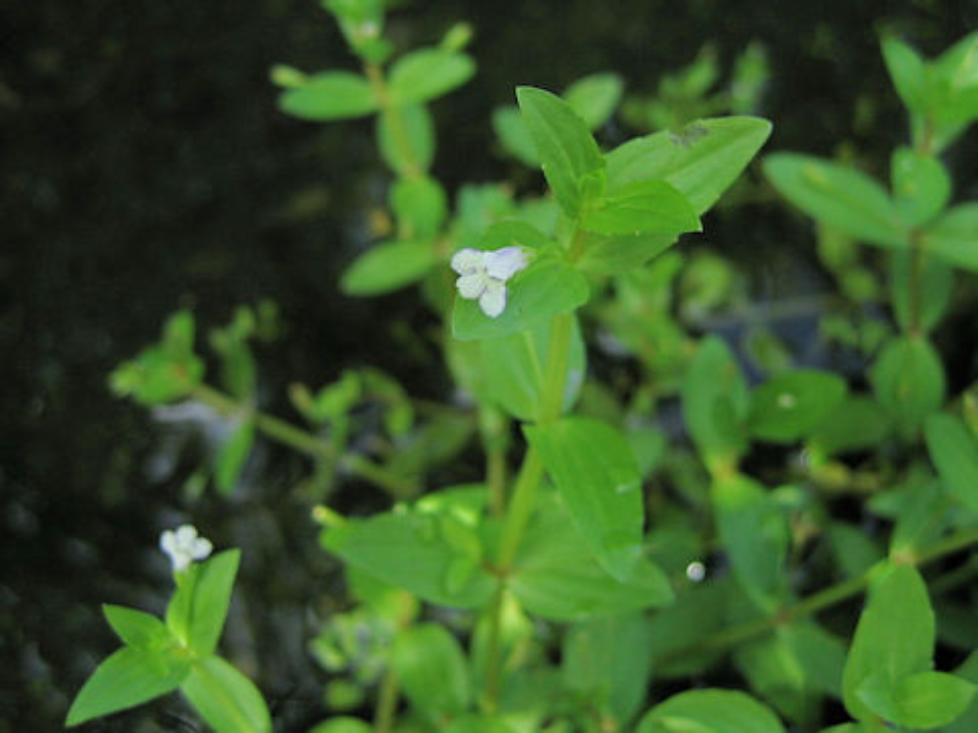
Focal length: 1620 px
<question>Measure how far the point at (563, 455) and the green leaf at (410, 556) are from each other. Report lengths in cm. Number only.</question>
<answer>3.1</answer>
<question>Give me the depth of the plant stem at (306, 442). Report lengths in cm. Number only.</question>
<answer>27.4</answer>
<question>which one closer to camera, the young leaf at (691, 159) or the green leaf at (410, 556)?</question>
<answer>young leaf</answer>
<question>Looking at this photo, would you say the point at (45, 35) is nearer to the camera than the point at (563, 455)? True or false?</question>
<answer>false</answer>
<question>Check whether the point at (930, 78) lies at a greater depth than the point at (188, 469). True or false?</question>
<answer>false</answer>
